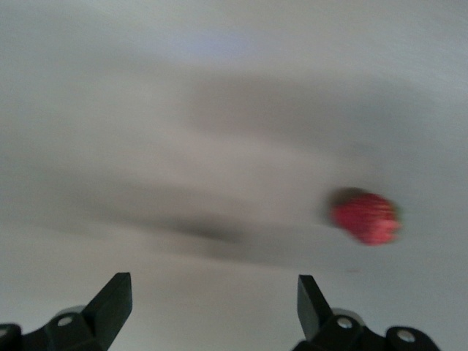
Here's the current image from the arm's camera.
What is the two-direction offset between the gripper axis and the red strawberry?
Right by 9.0 cm and up by 3.6 cm
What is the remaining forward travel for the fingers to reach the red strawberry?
0.7 cm
